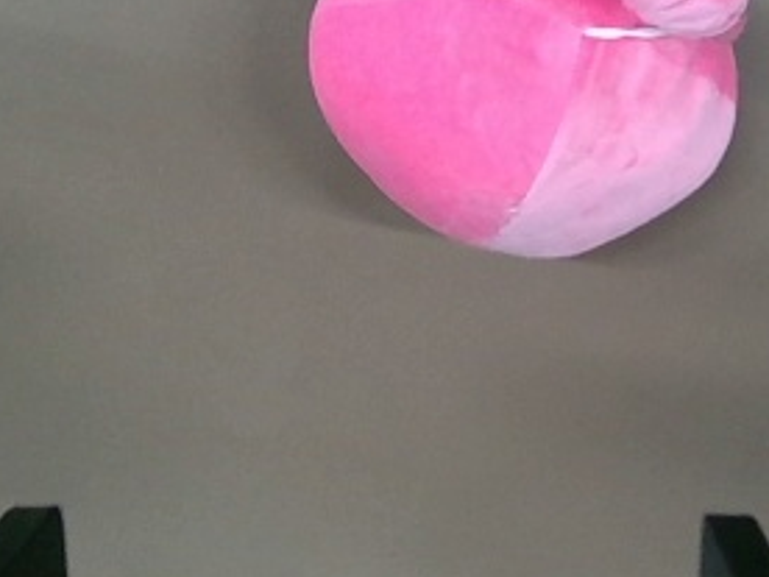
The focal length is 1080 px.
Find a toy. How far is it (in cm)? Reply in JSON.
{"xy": [525, 68], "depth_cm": 39.3}
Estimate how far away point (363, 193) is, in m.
0.551
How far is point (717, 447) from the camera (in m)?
0.575
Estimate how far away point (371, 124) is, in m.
0.442
